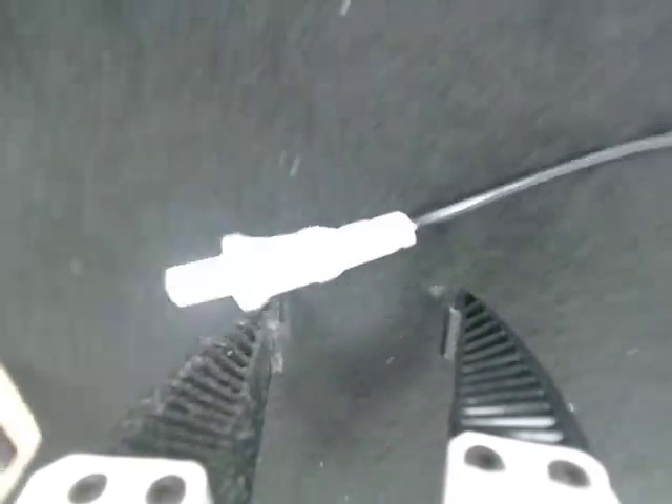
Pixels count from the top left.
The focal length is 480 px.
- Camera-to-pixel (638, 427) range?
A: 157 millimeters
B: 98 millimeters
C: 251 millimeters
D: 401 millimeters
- A
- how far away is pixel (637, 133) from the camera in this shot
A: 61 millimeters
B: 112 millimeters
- B
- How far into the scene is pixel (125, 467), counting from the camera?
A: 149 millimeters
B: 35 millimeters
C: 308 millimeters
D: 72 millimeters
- D
